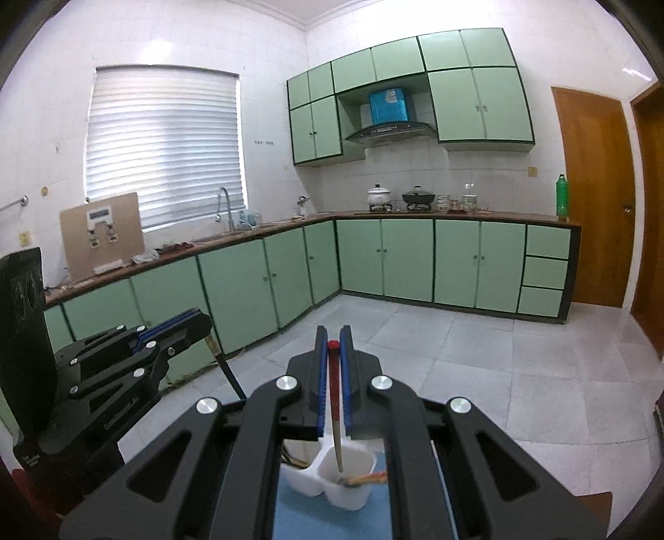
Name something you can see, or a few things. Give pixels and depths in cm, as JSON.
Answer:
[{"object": "curved tap", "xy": [230, 222], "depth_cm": 188.8}, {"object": "dark brown countertop", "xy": [457, 215], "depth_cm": 167.0}]

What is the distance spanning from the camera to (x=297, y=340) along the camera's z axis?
5.765 ft

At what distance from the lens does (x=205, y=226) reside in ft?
6.067

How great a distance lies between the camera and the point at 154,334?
137 mm

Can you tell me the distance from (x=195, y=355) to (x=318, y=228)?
4.639 ft

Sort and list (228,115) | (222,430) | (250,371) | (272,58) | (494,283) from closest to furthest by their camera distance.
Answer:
(222,430)
(250,371)
(494,283)
(228,115)
(272,58)

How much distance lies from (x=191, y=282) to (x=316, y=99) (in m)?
2.071

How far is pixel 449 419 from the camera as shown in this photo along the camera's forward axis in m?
0.061

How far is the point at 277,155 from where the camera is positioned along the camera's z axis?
236.5 centimetres

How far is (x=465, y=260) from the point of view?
1.724 metres

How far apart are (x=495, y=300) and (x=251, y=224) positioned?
2114mm

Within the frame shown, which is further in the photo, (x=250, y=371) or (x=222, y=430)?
(x=250, y=371)

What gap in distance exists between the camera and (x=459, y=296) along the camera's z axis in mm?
1829

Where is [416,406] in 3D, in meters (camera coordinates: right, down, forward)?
(0.024, 0.040, 0.065)

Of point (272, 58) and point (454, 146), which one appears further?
point (272, 58)

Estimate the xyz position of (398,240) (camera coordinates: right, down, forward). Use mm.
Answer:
(530, -253, 2017)

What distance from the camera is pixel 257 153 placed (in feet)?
7.125

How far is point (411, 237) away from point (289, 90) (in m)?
2.078
